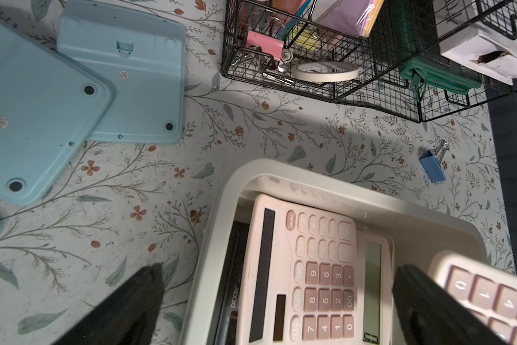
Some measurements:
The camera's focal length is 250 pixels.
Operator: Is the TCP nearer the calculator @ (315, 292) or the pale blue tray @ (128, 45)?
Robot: the calculator
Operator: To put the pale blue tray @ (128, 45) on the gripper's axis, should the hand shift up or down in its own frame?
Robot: up
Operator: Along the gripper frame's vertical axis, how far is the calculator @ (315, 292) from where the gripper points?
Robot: 14.5 cm down
